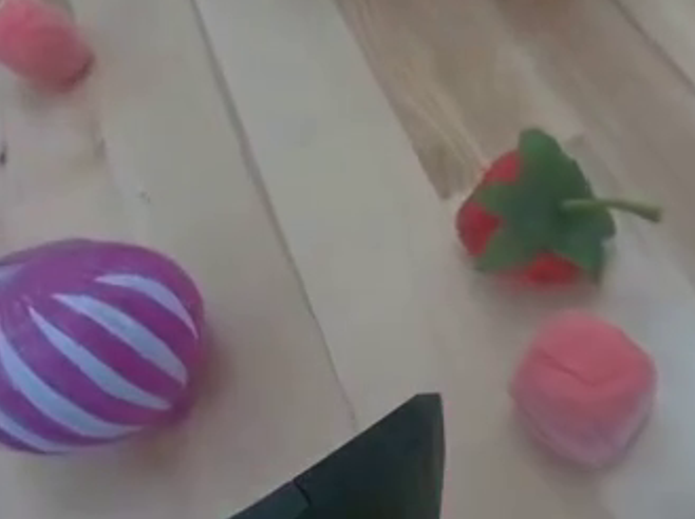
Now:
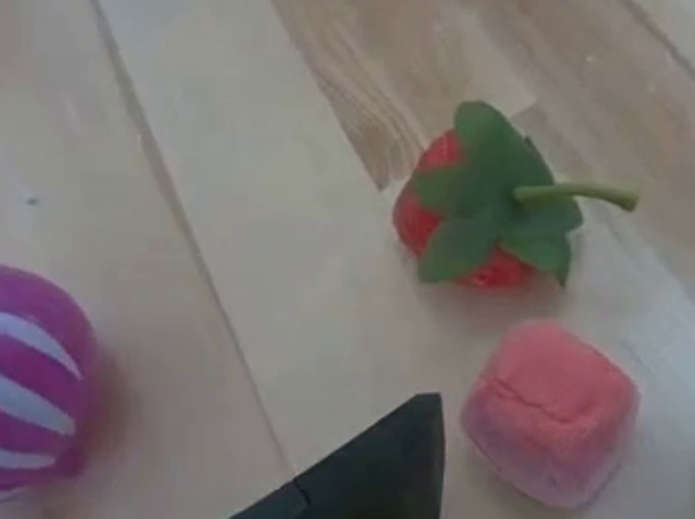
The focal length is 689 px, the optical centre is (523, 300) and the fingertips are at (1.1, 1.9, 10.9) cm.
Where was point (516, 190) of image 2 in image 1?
[562, 203]
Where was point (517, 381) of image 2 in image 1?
[559, 353]
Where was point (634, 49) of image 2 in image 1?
[664, 92]
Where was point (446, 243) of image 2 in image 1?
[501, 246]
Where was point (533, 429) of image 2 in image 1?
[570, 392]
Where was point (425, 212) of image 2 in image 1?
[484, 219]
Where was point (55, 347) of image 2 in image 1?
[181, 308]
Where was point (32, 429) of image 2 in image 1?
[160, 375]
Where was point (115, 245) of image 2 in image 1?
[216, 235]
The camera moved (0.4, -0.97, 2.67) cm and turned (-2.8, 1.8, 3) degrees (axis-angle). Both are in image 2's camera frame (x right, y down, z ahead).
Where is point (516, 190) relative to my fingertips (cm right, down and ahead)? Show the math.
Match in image 1: (562, 203)
Lens distortion: small
Without the rotation = (562, 203) rotated by (2.8, -1.8, -3) degrees = (535, 167)
Shift in y = 167 - 190 = -23 px
Pixels from centre = 167 - 300 = -133 px
Depth = (focal length * move down - pixels from centre * move ahead) / shift = (689 * (-0.97) - (-133) * 2.67) / (-23) = (-668.33 - (-355.11)) / (-23) = -313.22 / (-23) = 13.6 cm
Right of the camera = (x - centre x) * depth / focal length = (516 - 523) * 13.6 / 689 = -0.1 cm
Down from the camera = (y - centre y) * depth / focal length = (190 - 300) * 13.6 / 689 = -2.2 cm
Offset = (right, down, depth) - fingertips = (-0.1, -2.2, 13.6) - (1.1, 1.9, 10.9) = (-1.2, -4.1, 2.7) cm
Between the fingers? no
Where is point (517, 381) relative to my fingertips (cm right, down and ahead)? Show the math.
Match in image 1: (559, 353)
Lens distortion: small
Without the rotation = (559, 353) rotated by (2.8, -1.8, -3) degrees = (539, 318)
Shift in y = 318 - 381 = -63 px
Pixels from centre = 318 - 300 = 18 px
Depth = (focal length * move down - pixels from centre * move ahead) / shift = (689 * (-0.97) - 18 * 2.67) / (-63) = (-668.33 - 48.06) / (-63) = -716.39 / (-63) = 11.4 cm
Right of the camera = (x - centre x) * depth / focal length = (517 - 523) * 11.4 / 689 = -0.1 cm
Down from the camera = (y - centre y) * depth / focal length = (381 - 300) * 11.4 / 689 = 1.3 cm
Offset = (right, down, depth) - fingertips = (-0.1, 1.3, 11.4) - (1.1, 1.9, 10.9) = (-1.2, -0.6, 0.5) cm
Between the fingers? maybe
